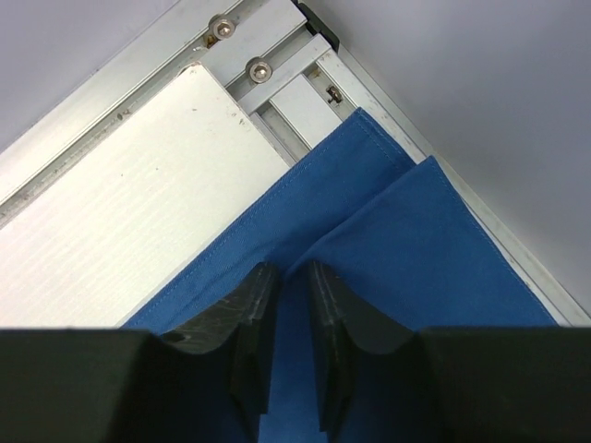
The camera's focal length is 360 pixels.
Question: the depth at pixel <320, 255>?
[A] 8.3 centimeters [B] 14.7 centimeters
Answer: [B]

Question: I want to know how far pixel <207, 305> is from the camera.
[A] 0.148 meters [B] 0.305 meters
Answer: [A]

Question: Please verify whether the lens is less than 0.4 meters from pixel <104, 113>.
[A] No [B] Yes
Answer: [B]

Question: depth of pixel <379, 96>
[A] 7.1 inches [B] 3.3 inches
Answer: [A]

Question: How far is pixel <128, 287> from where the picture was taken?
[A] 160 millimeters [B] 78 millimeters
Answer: [A]

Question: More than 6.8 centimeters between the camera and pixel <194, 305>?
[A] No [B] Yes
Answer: [B]

